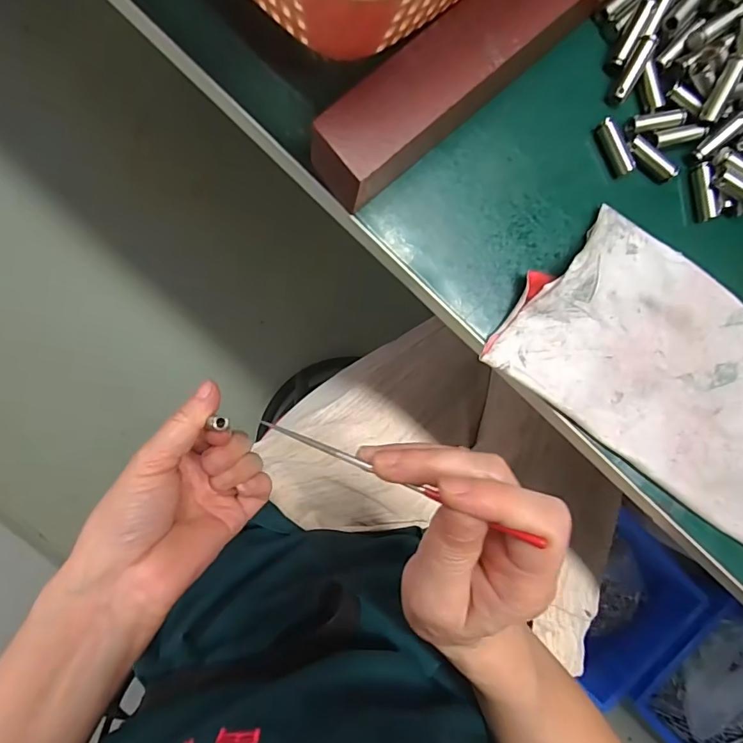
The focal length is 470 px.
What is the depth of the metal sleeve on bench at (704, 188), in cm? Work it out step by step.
Opposite edges: (701, 162), (710, 220)
Real size ≈ 2.6 cm
Size in pixels = √((710 − 701)² + (220 − 162)²) = 59 px
Depth = focal length × real size ÷ size in pixels = 470 × 2.6 ÷ 59 = 20.7 cm
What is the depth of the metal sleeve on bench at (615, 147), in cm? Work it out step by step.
Opposite edges: (601, 122), (627, 175)
Real size ≈ 2.6 cm
Size in pixels = √((627 − 601)² + (175 − 122)²) = 59 px
Depth = focal length × real size ÷ size in pixels = 470 × 2.6 ÷ 59 = 20.7 cm
